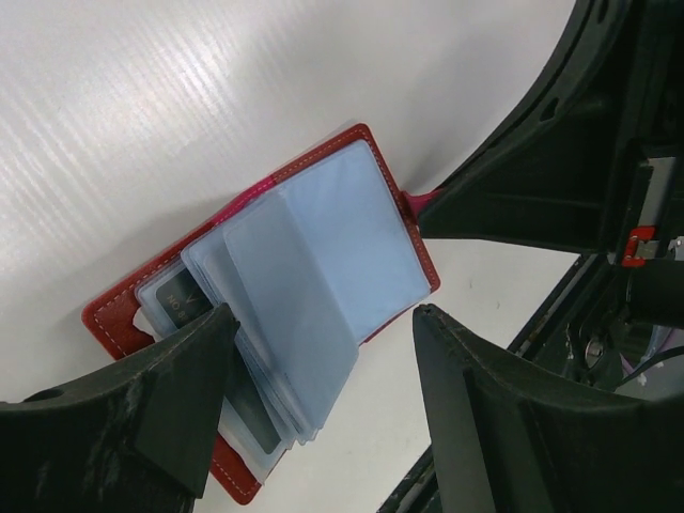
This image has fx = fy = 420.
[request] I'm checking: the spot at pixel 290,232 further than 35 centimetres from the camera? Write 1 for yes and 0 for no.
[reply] 0
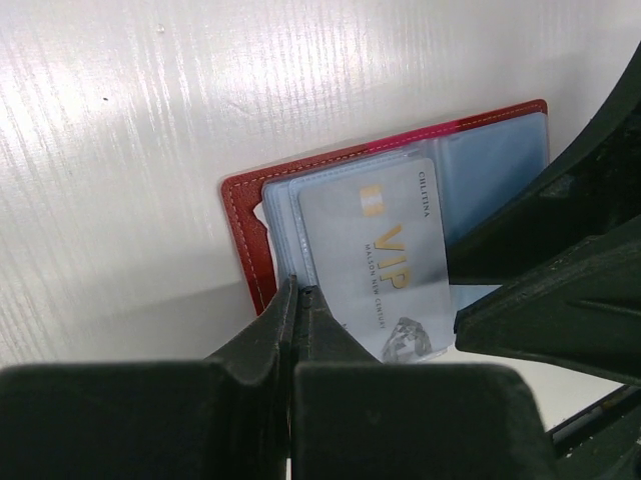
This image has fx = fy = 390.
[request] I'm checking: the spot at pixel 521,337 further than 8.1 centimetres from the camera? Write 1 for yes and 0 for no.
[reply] 1
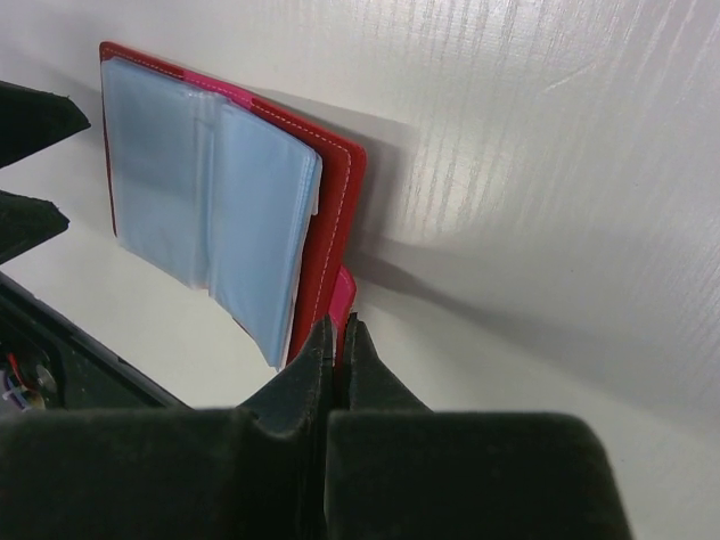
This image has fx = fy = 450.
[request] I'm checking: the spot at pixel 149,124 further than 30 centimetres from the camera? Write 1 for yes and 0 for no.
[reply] 0
